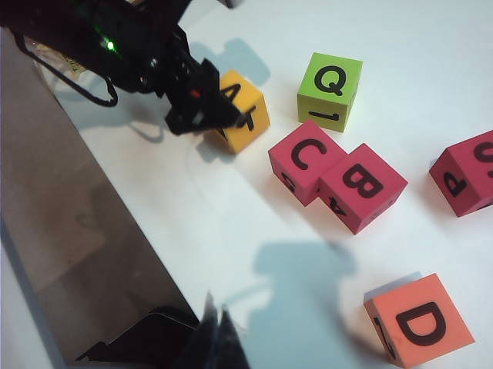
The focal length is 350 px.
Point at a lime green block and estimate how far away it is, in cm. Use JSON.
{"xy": [327, 90], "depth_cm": 33.6}
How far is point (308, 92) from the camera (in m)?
0.338
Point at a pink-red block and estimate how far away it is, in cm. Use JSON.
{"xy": [461, 172], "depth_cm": 28.8}
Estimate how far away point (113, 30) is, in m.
0.247
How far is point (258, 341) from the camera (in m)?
0.308
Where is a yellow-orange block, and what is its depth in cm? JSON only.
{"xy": [239, 90], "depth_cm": 34.8}
